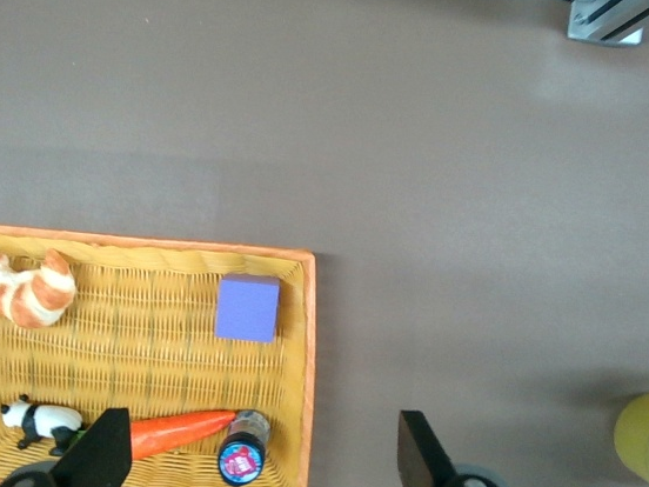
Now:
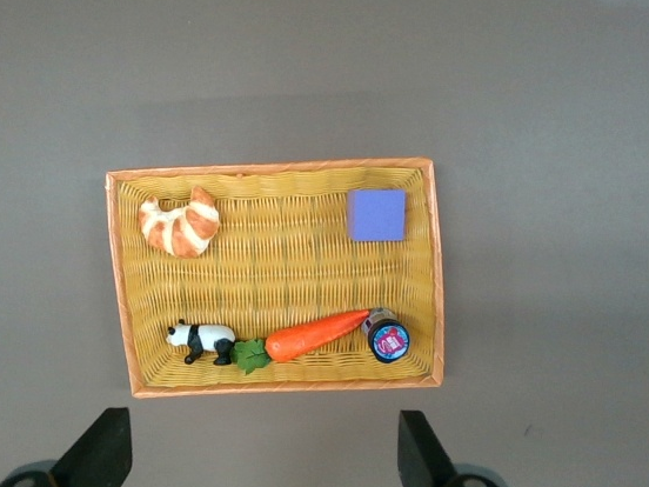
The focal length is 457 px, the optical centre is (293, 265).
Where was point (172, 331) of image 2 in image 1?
[5, 409]
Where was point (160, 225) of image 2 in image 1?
[2, 288]
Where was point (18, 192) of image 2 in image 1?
out of view
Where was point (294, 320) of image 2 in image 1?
[154, 411]
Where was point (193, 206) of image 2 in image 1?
[42, 272]
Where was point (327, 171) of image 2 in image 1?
[195, 251]
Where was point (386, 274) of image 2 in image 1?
[262, 372]
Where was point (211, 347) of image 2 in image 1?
[48, 434]
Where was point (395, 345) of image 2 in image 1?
[245, 467]
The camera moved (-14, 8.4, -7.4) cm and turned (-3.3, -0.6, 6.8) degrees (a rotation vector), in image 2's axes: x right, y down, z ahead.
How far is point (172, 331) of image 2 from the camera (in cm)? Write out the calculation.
In image 1: (5, 409)
Lens distortion: small
With the camera's turn undone = (5, 409) rotated by (3.3, 0.6, -6.8) degrees = (34, 412)
Parallax in x = 34 - 172 = -138 px
Pixels from centre = 34 - 293 = -259 px
Depth = (focal length × move right - pixels from centre × move ahead) / parallax = (457 × (-14) - (-259) × (-7.4)) / (-138) = (-6398 - 1916.6) / (-138) = -8314.6 / (-138) = 60.3 cm
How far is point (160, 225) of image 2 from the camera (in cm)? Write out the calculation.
In image 1: (2, 288)
Lens distortion: small
With the camera's turn undone = (2, 288) rotated by (3.3, 0.6, -6.8) degrees = (13, 295)
Parallax in x = 13 - 160 = -147 px
Pixels from centre = 13 - 293 = -280 px
Depth = (focal length × move right - pixels from centre × move ahead) / parallax = (457 × (-14) - (-280) × (-7.4)) / (-147) = (-6398 - 2072) / (-147) = -8470 / (-147) = 57.6 cm
